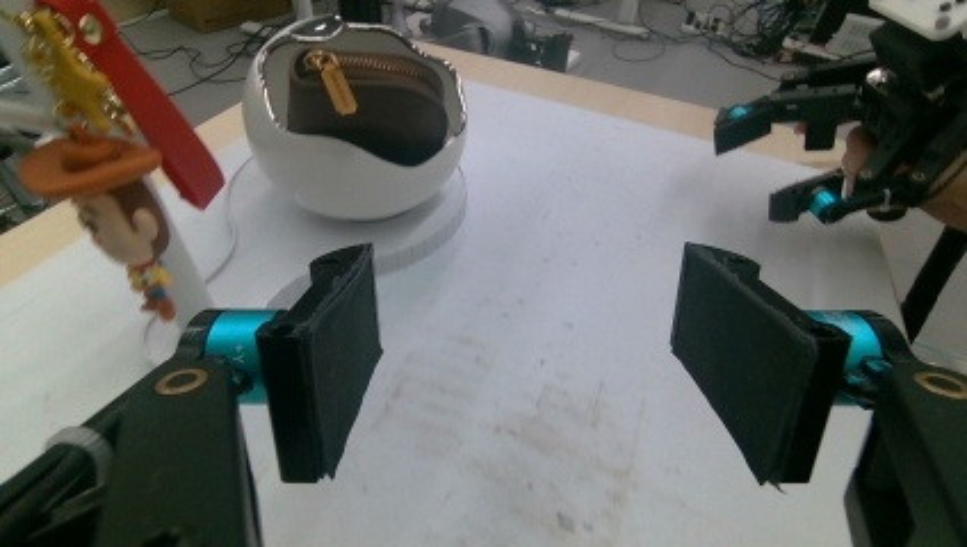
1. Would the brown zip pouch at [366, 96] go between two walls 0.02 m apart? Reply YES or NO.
NO
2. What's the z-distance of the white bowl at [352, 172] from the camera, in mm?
270 mm
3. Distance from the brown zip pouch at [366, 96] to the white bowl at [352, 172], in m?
0.045 m
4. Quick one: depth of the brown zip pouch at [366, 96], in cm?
24.0 cm
